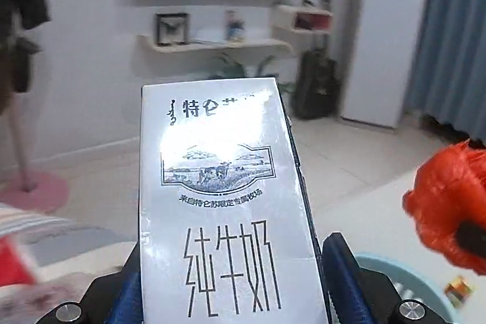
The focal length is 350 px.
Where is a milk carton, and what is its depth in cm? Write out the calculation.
Location: (237, 269)
Opposite edges: (141, 279), (316, 253)
Apparent size = √((316 - 141)² + (279 - 253)²) = 177 px
Physical size ≈ 5.4 cm
Distance from the camera = focal length · physical size / apparent size = 350 · 5.4 / 177 = 10.7 cm
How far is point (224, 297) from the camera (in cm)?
9.7
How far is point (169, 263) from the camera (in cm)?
10.2
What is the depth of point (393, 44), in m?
2.219
